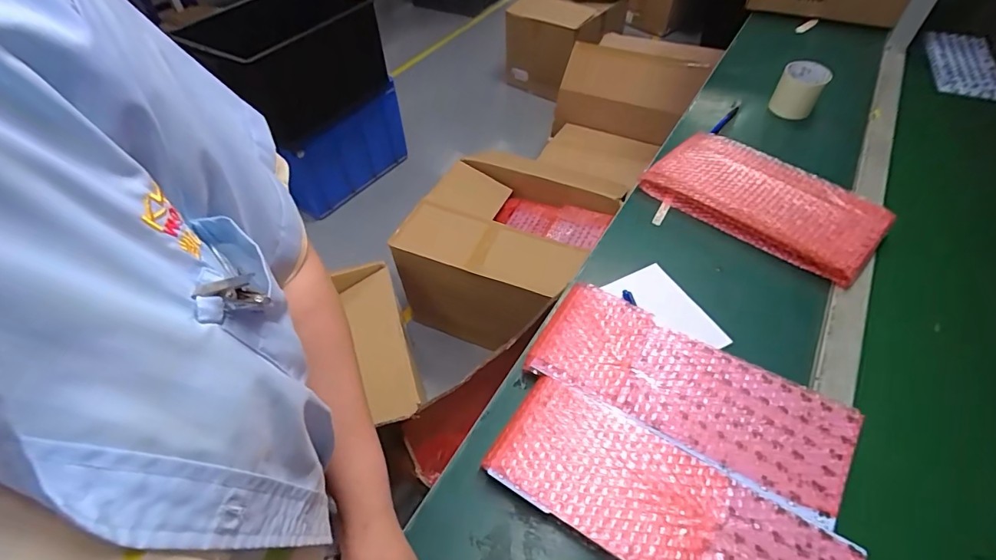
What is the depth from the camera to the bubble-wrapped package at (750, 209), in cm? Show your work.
Edges: (666, 154), (874, 253)
Physical span parallel to the image plane ~ 35.5 cm
Span in pixels = sqrt((874 - 666)**2 + (253 - 154)**2) = 230 px
Focal length ~ 450 px
Distance = focal length * physical span / span in pixels = 450 * 35.5 / 230 = 69.5 cm
